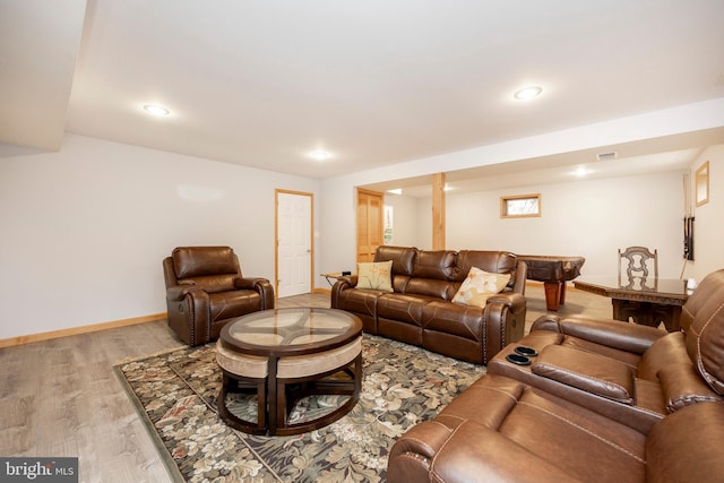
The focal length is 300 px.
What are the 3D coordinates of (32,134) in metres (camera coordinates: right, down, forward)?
(-3.27, -1.06, 2.99)

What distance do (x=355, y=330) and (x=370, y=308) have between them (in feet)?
4.49

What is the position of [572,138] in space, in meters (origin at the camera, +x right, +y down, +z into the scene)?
(2.42, -1.18, 3.46)

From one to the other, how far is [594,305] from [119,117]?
7.10m

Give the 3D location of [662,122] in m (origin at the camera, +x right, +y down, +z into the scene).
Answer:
(2.95, -1.17, 2.96)

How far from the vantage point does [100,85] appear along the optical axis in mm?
2445

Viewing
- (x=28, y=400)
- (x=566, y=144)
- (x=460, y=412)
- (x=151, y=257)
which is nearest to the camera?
(x=460, y=412)

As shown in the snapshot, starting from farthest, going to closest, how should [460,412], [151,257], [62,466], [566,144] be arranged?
[151,257] > [566,144] > [62,466] > [460,412]

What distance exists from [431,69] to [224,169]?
3932 mm

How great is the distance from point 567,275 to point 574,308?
830 millimetres

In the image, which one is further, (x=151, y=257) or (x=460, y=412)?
(x=151, y=257)

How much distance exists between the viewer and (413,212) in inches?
368

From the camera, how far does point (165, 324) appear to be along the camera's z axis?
4086 mm

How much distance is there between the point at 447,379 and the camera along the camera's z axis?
250 cm

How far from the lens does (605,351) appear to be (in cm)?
173

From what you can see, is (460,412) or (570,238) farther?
(570,238)

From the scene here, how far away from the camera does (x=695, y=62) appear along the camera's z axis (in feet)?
7.14

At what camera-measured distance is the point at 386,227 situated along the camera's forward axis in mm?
7859

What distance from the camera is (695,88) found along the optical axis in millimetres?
2549

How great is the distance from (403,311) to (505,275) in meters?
1.12

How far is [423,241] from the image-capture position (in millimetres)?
9547

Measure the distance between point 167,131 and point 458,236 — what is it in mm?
7024

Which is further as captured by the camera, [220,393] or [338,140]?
[338,140]
